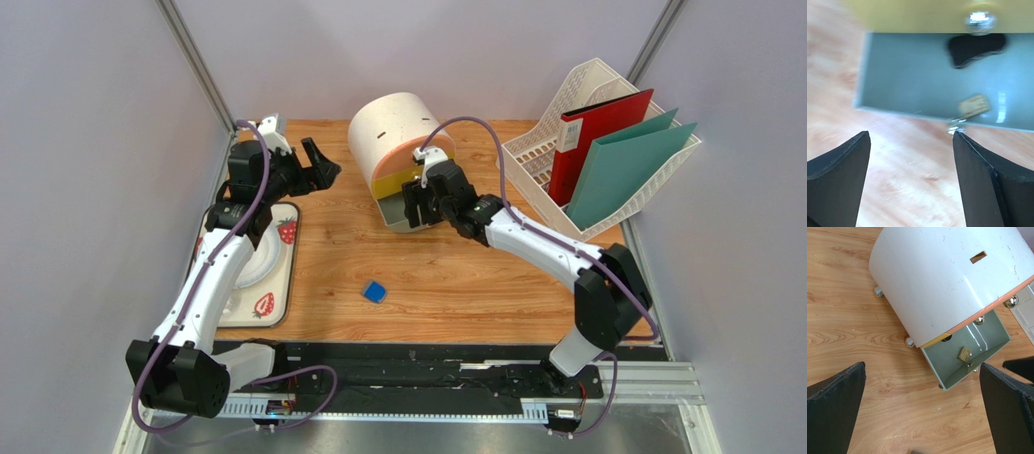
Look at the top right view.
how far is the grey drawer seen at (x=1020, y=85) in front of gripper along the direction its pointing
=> roughly 3.8 in
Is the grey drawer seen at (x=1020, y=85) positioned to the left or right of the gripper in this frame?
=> right
